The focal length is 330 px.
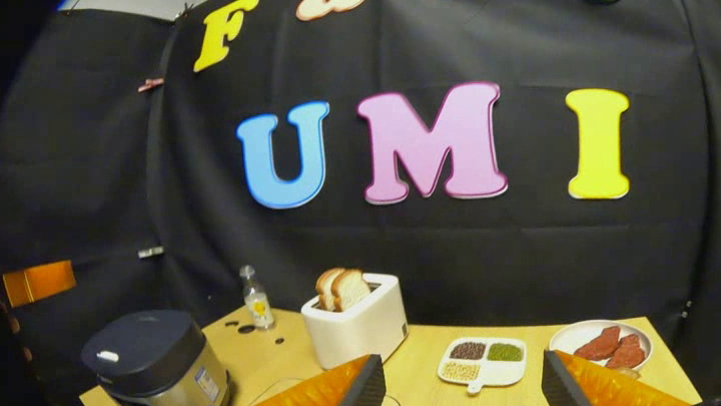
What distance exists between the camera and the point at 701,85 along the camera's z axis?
45.3 centimetres

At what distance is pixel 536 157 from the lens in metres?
0.68

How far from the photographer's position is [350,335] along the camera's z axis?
529 mm

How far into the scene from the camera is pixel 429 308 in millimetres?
812

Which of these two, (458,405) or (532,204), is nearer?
(458,405)

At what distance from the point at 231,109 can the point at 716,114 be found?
1.50 meters

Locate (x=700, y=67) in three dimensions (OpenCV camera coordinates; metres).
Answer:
(0.911, -0.491, 0.440)

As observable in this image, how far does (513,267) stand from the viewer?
28.18 inches

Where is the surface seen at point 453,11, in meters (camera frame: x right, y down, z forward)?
(0.203, -0.600, 0.712)

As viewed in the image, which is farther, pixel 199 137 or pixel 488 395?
pixel 199 137

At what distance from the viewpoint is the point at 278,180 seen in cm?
93.8

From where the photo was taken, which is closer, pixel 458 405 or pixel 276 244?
pixel 458 405

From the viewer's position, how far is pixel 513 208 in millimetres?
706

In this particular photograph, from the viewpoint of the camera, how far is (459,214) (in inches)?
29.74

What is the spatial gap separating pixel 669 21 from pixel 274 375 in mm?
1499

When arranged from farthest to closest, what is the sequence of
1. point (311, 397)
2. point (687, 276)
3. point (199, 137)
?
1. point (199, 137)
2. point (687, 276)
3. point (311, 397)

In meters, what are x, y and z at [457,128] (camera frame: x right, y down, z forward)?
(0.225, -0.206, 0.733)

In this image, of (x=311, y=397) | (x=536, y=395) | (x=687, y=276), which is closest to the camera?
(x=311, y=397)

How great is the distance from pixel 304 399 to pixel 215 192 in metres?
1.09

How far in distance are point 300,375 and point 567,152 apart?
83.6 cm

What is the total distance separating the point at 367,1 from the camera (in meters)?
0.80

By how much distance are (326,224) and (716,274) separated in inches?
44.24

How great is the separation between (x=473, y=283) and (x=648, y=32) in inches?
38.43
